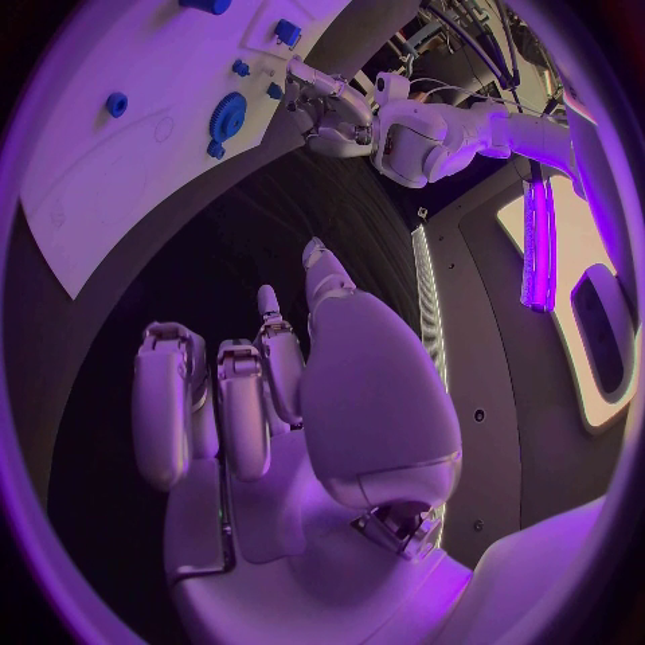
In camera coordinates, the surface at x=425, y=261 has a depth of 78.1 inches.
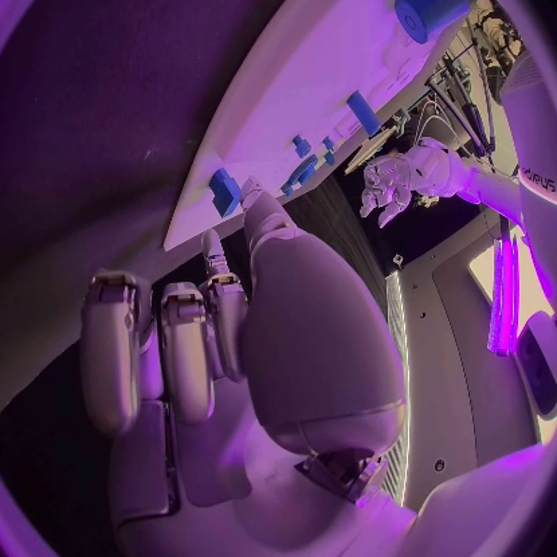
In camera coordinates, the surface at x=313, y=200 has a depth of 63.0 inches.
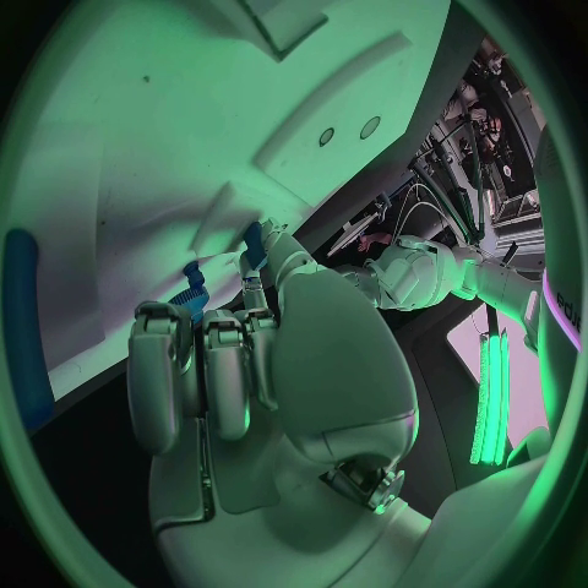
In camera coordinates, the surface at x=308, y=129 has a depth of 2.9 inches.
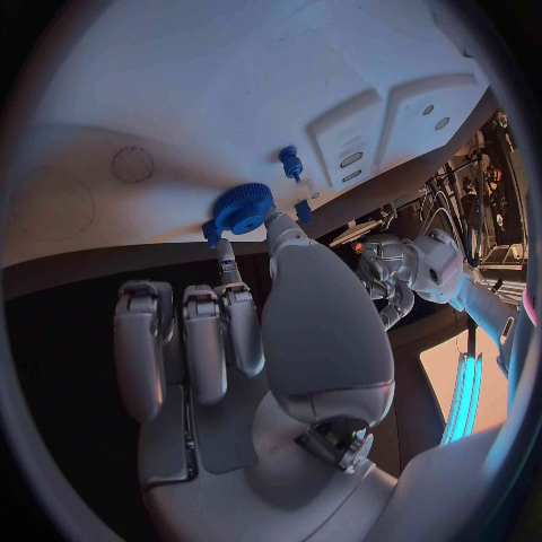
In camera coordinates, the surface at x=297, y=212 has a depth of 7.8 inches.
